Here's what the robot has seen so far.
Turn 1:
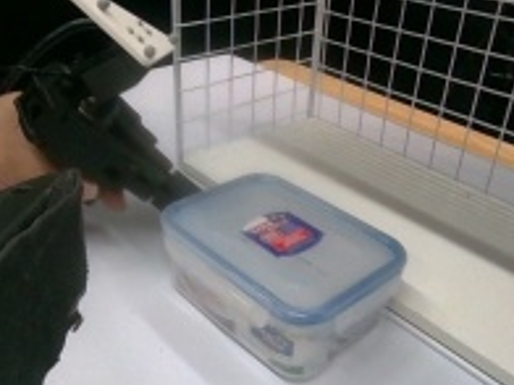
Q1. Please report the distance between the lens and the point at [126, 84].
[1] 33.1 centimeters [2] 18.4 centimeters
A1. 1

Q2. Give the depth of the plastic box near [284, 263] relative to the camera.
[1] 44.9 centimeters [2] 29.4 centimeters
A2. 2

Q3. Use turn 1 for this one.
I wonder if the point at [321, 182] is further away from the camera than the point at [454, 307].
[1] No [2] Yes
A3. 2

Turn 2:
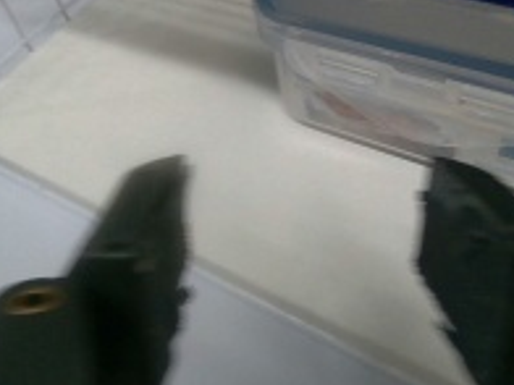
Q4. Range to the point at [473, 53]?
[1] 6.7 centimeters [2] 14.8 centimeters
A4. 2

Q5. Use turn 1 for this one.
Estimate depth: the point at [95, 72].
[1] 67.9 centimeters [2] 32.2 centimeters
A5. 2

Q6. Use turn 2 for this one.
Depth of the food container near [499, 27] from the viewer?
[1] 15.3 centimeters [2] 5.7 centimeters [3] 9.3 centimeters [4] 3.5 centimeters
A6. 1

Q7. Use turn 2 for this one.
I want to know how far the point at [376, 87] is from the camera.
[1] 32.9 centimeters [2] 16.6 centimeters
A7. 2

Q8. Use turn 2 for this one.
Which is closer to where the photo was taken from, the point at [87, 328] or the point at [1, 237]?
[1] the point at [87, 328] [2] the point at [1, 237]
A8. 1

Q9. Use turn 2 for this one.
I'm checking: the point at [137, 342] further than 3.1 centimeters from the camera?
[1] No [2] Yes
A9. 2

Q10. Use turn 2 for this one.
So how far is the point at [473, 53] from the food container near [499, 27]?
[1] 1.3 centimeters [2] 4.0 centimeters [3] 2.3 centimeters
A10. 1

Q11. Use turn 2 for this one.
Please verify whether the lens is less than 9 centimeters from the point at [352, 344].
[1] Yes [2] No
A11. 2

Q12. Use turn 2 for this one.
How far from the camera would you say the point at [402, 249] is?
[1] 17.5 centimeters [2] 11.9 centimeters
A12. 1

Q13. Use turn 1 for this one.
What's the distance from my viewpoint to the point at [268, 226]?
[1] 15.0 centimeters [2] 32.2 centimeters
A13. 2

